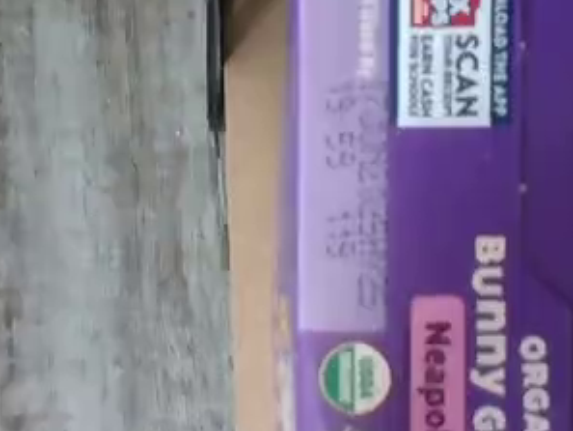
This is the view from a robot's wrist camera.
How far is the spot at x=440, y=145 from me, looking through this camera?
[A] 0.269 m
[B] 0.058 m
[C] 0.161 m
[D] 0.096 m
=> C
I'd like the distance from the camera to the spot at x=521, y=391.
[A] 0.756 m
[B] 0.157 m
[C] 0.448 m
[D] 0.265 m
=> B
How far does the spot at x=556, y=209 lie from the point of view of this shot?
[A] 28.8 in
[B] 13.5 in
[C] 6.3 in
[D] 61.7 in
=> C
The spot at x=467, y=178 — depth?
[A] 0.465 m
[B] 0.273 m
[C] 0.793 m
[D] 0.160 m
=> D
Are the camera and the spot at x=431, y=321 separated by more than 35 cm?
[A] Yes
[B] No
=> B
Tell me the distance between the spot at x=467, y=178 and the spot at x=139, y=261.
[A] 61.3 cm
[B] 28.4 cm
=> B
